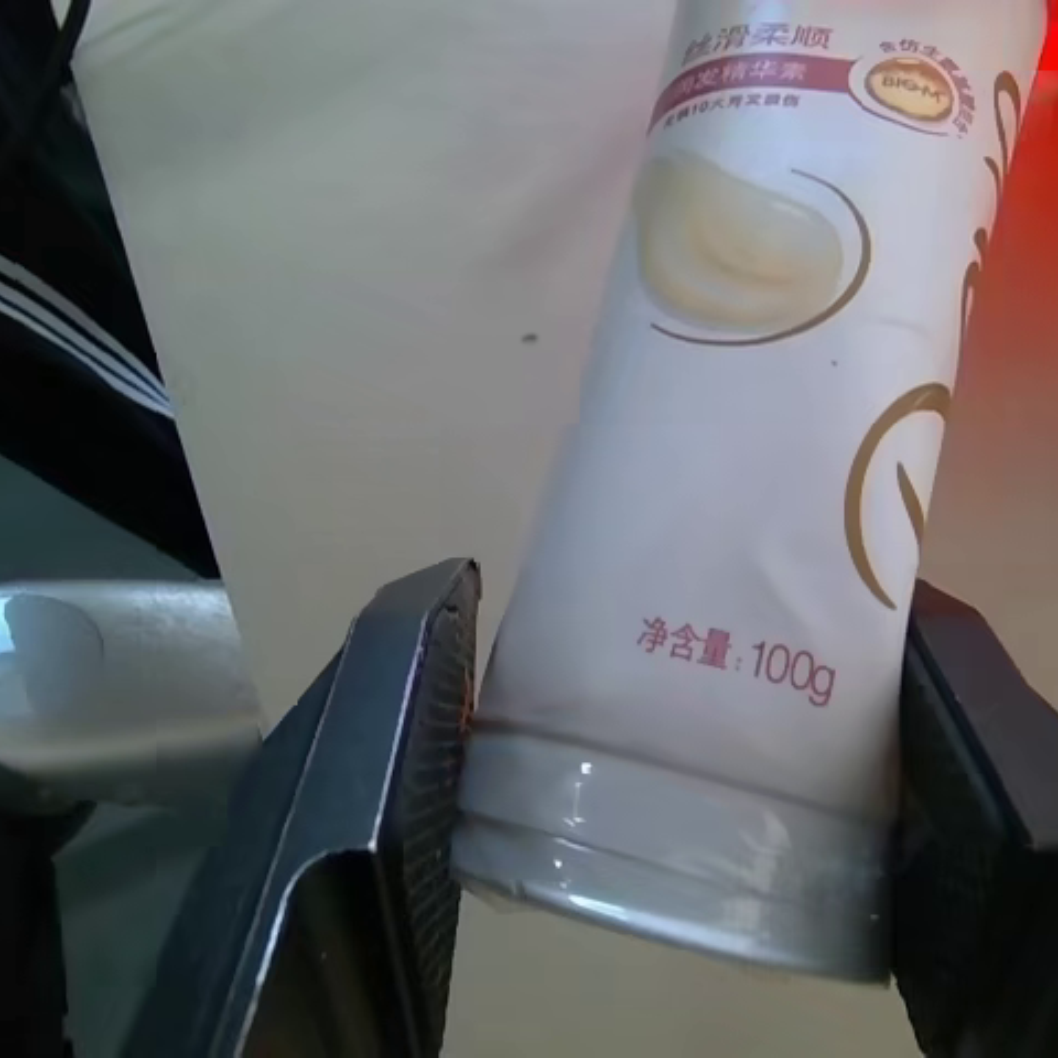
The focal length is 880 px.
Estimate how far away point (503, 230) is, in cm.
19.3
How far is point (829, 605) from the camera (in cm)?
7.4
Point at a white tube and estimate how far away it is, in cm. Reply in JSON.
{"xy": [679, 781], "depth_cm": 6.9}
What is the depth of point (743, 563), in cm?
7.5
